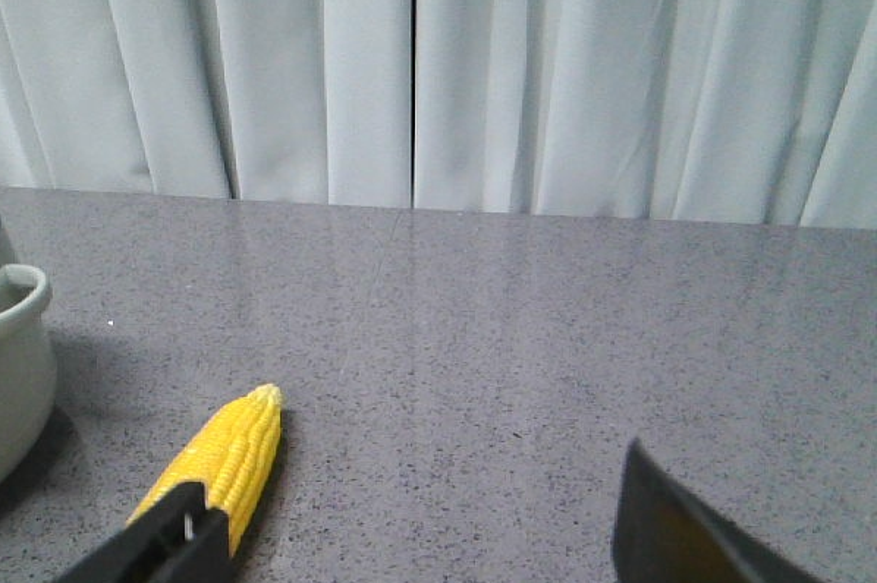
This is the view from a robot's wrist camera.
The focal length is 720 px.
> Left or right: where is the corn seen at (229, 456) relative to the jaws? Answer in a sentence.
The side of the gripper that the corn seen at (229, 456) is on is the left.
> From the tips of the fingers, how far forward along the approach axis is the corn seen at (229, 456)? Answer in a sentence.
Looking down the gripper's axis, the fingertips are behind the corn seen at (229, 456) by 228 mm.
